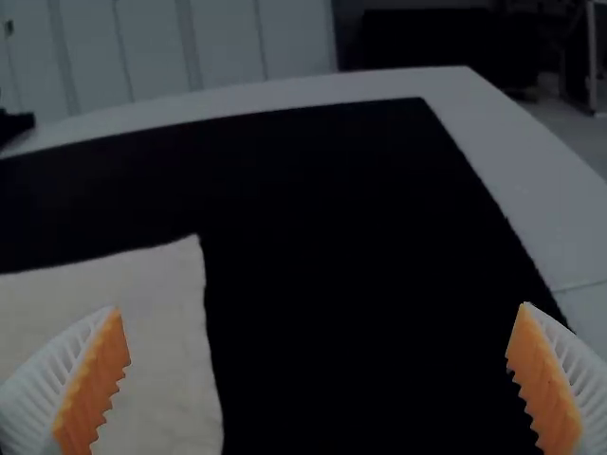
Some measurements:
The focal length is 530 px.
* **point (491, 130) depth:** 74.1 centimeters
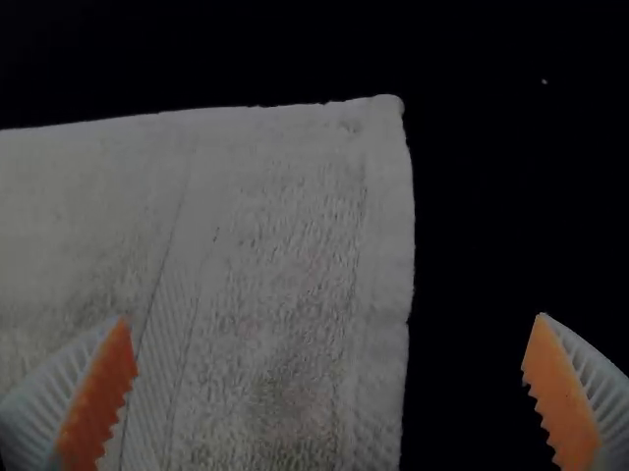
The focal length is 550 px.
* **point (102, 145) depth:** 21.8 centimeters
